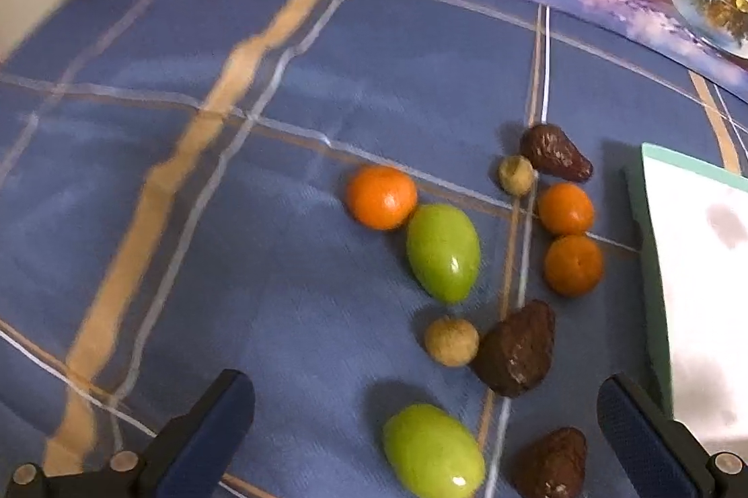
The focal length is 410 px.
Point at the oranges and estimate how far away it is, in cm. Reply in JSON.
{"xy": [383, 196], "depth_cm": 21.2}
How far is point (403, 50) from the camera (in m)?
0.303
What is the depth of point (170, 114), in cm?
24.6
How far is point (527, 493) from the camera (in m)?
0.165
